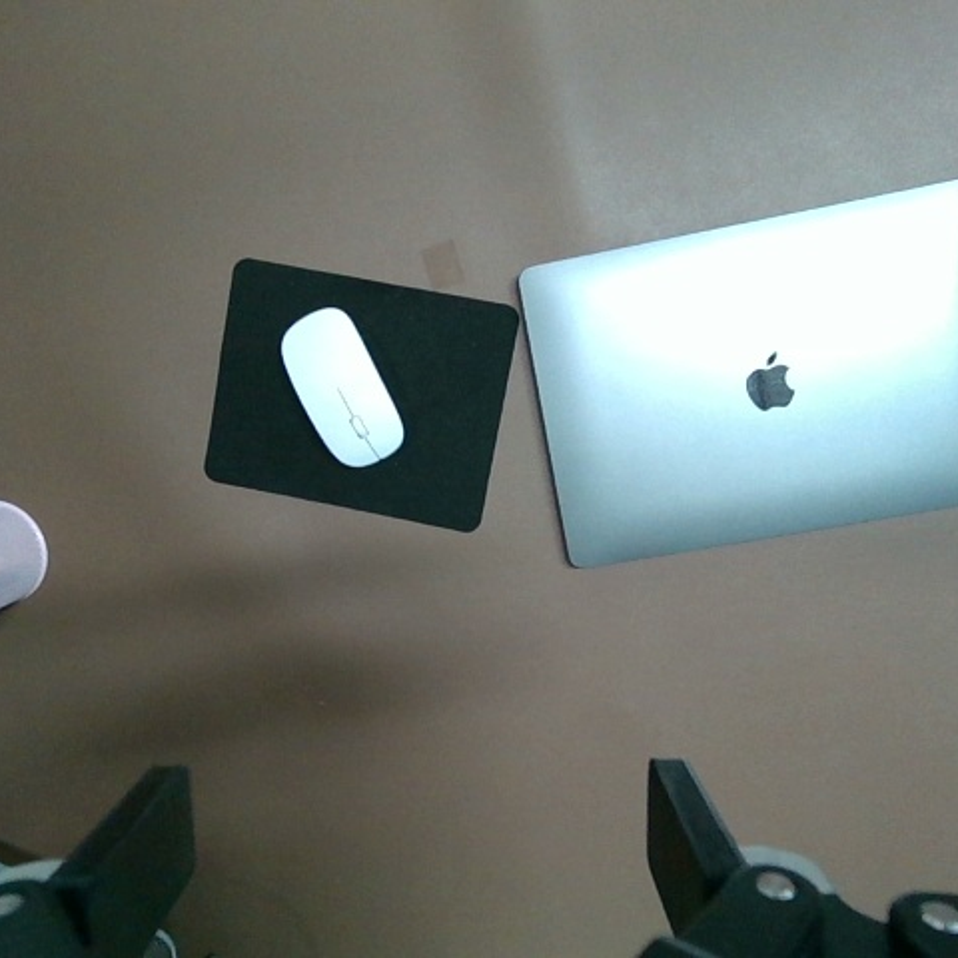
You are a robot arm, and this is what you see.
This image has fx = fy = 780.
- gap between jaw tips and the silver-grey laptop at (767, 382)? Measure in cm.
- About 43.0 centimetres
